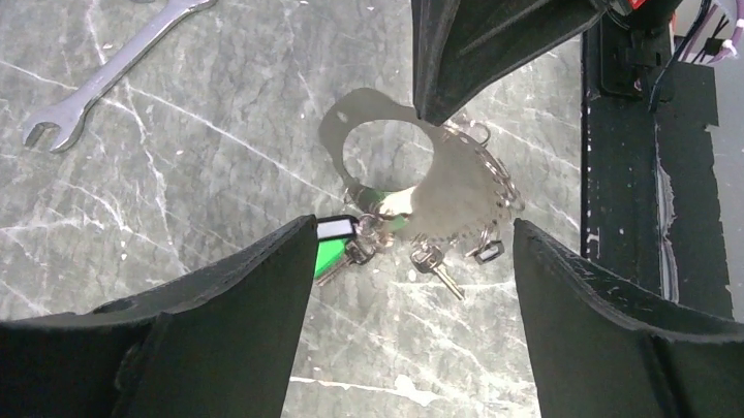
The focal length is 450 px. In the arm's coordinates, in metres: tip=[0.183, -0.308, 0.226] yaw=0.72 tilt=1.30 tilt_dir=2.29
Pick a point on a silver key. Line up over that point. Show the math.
Silver key: pixel (426, 258)
Spot straight below the gripper: (418, 306)
Error right in the picture ~ 0.005 m
Error up in the picture ~ 0.036 m
Picture right, in the arm's axes = (cos(yaw), sin(yaw)) = (cos(0.72), sin(0.72)) = (0.752, 0.659)
Picture up, in the arm's axes = (-sin(yaw), cos(yaw)) = (-0.659, 0.752)
Move = error right * picture right + error up * picture up = 0.005 * (0.752, 0.659) + 0.036 * (-0.659, 0.752) = (-0.020, 0.030) m
New position = tip + move = (0.183, -0.308) + (-0.020, 0.030) = (0.163, -0.278) m
Length of the move = sqrt((-0.020)**2 + 0.030**2) = 0.036 m
Lined up to begin with (within 0.02 m)? 0.036 >= 0.02, so no
